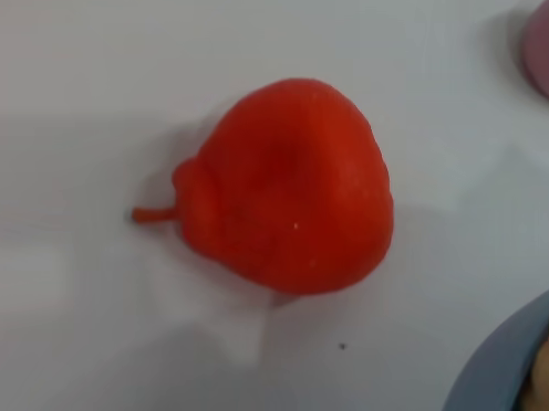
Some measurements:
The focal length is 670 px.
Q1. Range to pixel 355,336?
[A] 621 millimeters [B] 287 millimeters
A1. [B]

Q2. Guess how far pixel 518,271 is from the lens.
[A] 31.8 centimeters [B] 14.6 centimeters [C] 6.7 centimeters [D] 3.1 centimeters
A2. [A]

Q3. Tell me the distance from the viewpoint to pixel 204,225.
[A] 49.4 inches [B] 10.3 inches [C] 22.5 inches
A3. [B]

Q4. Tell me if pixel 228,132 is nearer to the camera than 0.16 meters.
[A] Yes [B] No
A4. [B]

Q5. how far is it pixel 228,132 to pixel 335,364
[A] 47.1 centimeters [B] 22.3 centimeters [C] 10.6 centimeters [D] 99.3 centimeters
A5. [C]

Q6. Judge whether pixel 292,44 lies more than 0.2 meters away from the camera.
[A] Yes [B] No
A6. [A]

